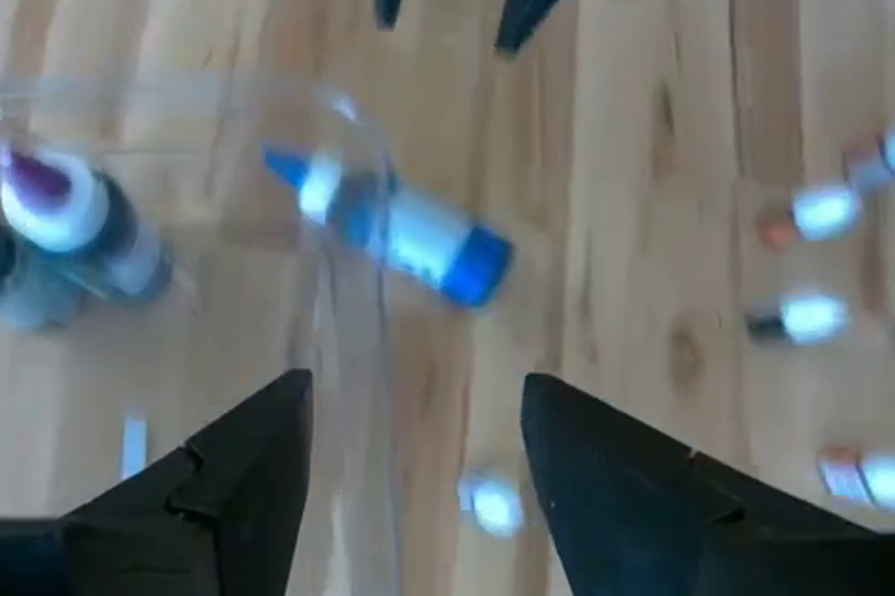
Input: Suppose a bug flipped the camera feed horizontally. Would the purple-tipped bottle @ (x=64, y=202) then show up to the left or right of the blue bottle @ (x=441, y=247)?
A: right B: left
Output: A
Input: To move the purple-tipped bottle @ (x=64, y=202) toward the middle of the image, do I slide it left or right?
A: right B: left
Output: A
